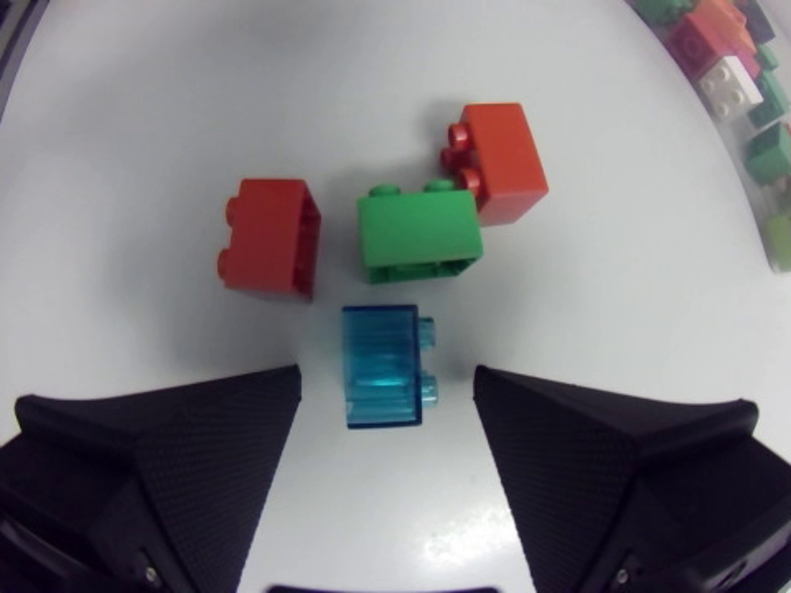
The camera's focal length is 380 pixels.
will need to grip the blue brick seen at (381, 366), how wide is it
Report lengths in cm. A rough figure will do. About 2 cm
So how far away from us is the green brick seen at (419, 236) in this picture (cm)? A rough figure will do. About 10 cm
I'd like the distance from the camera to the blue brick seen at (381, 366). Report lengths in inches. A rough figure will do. About 4 in
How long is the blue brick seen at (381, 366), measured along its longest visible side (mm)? About 32 mm
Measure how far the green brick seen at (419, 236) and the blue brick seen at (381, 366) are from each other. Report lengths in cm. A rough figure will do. About 3 cm
